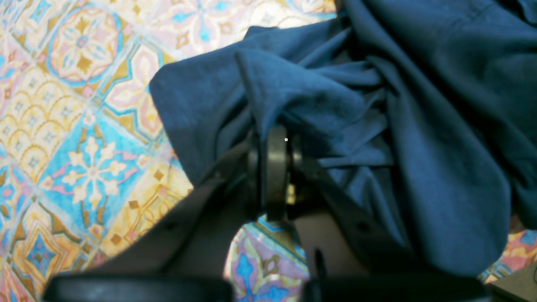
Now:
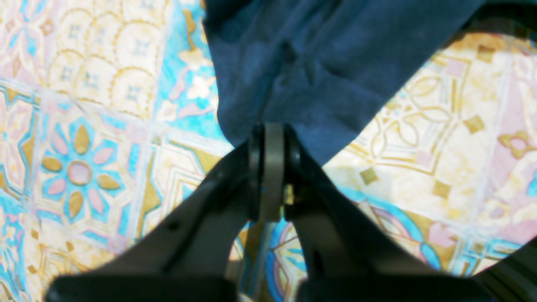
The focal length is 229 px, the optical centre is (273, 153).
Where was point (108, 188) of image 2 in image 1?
hidden
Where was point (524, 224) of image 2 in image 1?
[520, 262]
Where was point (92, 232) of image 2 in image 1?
hidden
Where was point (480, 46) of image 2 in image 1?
hidden
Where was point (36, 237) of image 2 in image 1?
[157, 178]
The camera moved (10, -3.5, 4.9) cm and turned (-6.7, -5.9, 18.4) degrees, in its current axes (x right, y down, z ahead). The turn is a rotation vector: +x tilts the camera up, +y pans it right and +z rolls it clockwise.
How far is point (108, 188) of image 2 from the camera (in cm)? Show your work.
Match in image 1: hidden, so can't triangulate
Depth by eye ≈ 14.8 cm
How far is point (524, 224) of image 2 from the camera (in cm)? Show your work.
Match in image 1: (520, 262)
Lens distortion: too large to triangulate
Depth by eye ≈ 10.3 cm
